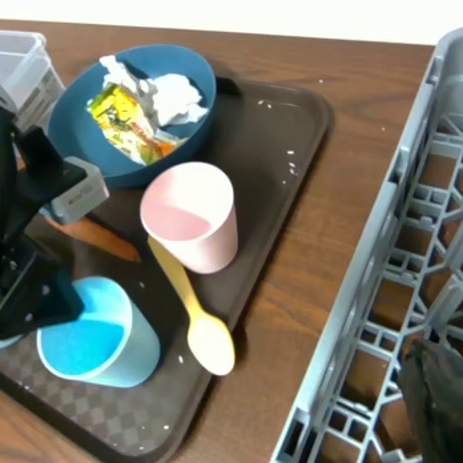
Question: Swiping the light blue cup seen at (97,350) away from the gripper: right or left, from the camera's view?
a. right
b. left
Answer: b. left

Question: Someone who gets it right says the light blue cup is on which side of the gripper in the camera view, right or left?
a. right
b. left
Answer: b. left

Question: Assuming grippers parked at each side edge of the image and the closer one picks things up, will the right gripper pick up the black tray seen at (127,423)?
a. no
b. yes
Answer: a. no

